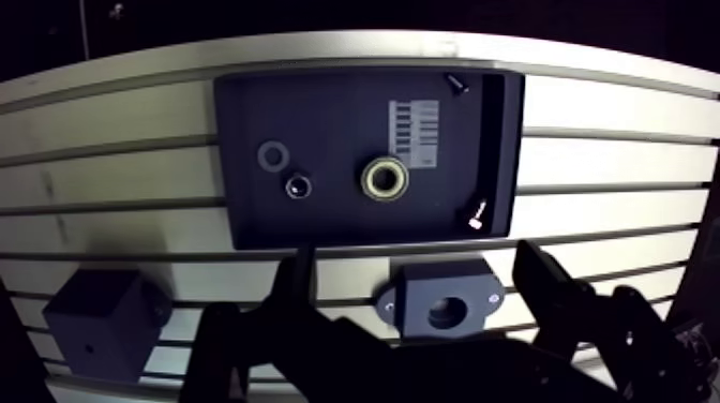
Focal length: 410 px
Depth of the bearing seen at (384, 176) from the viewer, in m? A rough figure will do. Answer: Roughly 0.30 m
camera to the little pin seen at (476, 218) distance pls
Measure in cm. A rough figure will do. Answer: Roughly 30 cm
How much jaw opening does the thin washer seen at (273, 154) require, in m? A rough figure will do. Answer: Roughly 0.02 m
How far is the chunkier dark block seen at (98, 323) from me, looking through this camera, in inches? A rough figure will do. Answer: Roughly 11 in
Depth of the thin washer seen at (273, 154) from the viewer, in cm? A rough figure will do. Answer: Roughly 29 cm
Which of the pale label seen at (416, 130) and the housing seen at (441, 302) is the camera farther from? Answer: The housing
